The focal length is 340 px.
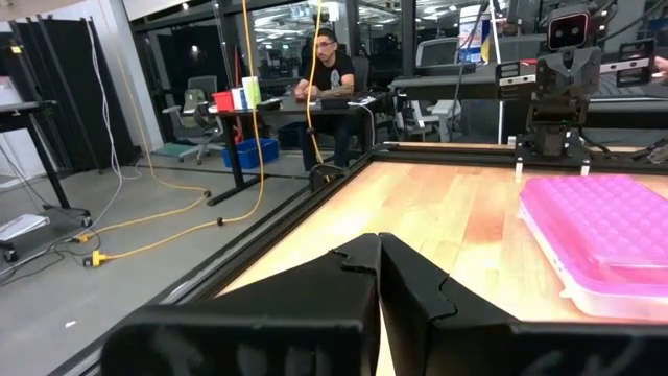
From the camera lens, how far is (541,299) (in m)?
0.334

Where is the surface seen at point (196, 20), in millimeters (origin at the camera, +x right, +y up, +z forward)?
(-1670, 2032, 3987)

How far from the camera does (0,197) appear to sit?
3363 millimetres

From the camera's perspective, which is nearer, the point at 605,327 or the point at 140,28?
the point at 605,327

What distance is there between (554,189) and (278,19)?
4.022m

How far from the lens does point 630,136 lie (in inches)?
32.26

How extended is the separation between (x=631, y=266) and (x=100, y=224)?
10.619 ft

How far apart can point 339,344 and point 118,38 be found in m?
5.330

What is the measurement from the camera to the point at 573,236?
0.333 m

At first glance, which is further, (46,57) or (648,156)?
(46,57)

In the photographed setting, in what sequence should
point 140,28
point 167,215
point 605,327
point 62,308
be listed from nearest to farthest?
point 605,327 < point 62,308 < point 167,215 < point 140,28

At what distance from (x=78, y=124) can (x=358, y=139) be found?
3.467 metres

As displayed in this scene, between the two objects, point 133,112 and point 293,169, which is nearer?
point 293,169

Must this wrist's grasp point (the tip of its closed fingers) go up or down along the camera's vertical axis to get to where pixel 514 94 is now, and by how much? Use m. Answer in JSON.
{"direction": "up", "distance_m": 0.169}

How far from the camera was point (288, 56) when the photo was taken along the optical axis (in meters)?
3.890

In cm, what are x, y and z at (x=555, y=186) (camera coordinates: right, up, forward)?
(28.3, 0.7, 43.5)

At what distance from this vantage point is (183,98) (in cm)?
444.2

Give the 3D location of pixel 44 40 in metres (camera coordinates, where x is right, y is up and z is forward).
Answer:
(-3.124, 1.612, 3.576)

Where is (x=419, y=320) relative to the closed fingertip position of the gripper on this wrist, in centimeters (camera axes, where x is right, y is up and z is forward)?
(0.5, -0.5, -4.6)

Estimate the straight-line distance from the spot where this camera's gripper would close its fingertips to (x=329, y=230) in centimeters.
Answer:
40.4

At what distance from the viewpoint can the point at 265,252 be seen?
0.462 metres

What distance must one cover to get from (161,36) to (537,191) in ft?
16.304

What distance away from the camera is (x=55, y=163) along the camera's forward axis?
4013 millimetres

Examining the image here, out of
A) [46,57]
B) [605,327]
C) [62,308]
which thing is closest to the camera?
[605,327]

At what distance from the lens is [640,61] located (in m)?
0.438

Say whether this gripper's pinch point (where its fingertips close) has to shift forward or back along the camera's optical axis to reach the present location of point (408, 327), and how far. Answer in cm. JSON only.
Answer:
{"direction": "back", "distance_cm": 4.0}

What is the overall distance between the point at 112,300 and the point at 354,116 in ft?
5.671
